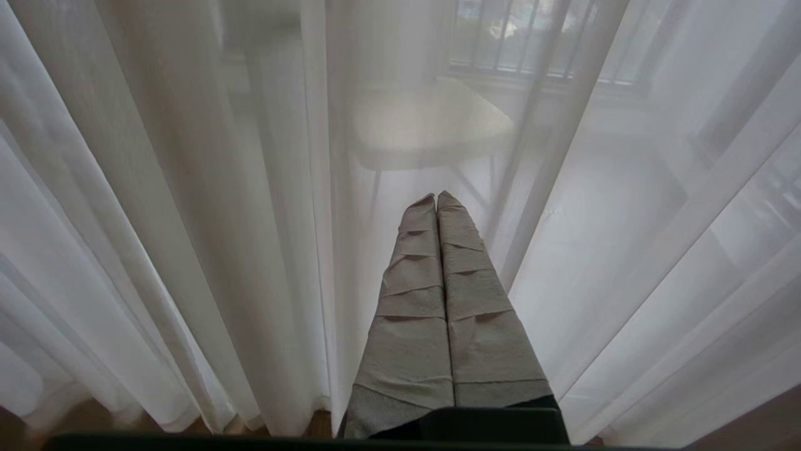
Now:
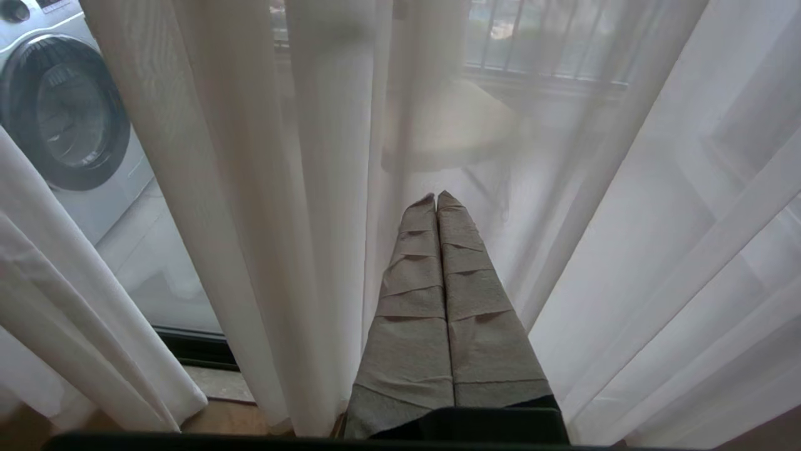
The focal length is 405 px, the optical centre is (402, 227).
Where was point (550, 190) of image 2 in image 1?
[502, 184]
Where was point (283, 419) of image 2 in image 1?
[254, 416]
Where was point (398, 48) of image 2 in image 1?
[340, 40]
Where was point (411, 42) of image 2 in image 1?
[352, 35]
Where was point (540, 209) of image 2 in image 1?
[494, 203]
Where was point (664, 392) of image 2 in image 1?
[636, 389]
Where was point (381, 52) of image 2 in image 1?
[323, 44]
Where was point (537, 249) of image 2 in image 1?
[494, 243]
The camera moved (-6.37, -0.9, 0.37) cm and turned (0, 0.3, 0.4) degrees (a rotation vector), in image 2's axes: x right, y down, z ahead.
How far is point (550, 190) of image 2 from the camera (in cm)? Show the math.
Match in image 1: (502, 184)
Lens distortion: small
With the camera's turn undone = (502, 184) rotated by (0, -0.3, -0.4) degrees = (499, 183)
Parallax in x = 499 − 550 = -51 px
Pixels from centre = 499 − 402 = 97 px
Depth = (focal length × move right − pixels from centre × move ahead) ÷ parallax = (405 × (-6.37) − 97 × 0.37) ÷ (-51) = (-2579.85 − 35.89) ÷ (-51) = -2615.74 ÷ (-51) = 51.3 cm
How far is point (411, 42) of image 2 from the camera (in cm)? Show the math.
Match in image 1: (352, 35)
Lens distortion: small
With the camera's turn undone = (352, 35) rotated by (0, -0.3, -0.4) degrees = (349, 35)
Parallax in x = 349 − 411 = -62 px
Pixels from centre = 349 − 402 = -53 px
Depth = (focal length × move right − pixels from centre × move ahead) ÷ parallax = (405 × (-6.37) − (-53) × 0.37) ÷ (-62) = (-2579.85 − (-19.61)) ÷ (-62) = -2560.24 ÷ (-62) = 41.3 cm
